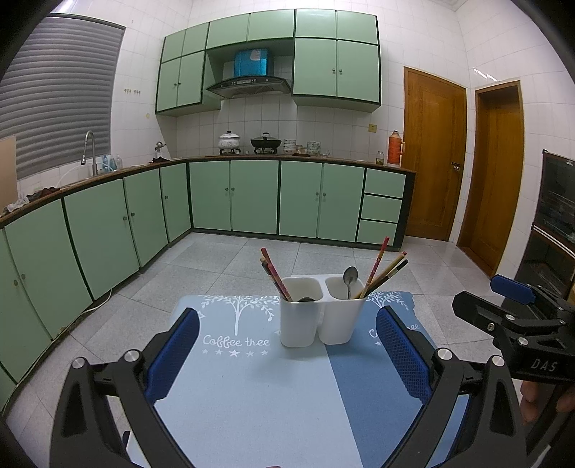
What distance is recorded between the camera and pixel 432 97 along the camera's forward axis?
166.8 cm

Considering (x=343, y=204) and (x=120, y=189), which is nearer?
(x=120, y=189)

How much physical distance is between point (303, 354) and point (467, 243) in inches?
113.79

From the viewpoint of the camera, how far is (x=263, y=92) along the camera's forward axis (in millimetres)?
1951

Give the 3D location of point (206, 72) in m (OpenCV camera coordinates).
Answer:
(-0.838, -1.773, 1.644)

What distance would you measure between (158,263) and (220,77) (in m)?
2.126

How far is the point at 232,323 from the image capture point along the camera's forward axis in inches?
17.24

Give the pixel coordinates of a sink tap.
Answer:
(94, 163)

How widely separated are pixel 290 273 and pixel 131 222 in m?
1.232

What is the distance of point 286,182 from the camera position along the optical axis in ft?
6.131

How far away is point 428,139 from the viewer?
190.8cm

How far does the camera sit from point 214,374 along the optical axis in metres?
0.320

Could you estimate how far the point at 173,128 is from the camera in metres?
2.220

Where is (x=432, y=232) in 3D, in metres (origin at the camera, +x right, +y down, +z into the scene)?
(1.825, -0.159, 2.344)

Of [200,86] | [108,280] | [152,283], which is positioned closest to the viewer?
[108,280]

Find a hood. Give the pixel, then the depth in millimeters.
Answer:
(248,86), 1658 millimeters

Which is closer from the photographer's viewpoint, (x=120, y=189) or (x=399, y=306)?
(x=399, y=306)

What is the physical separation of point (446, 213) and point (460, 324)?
1.713 m

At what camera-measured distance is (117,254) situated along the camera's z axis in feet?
3.853
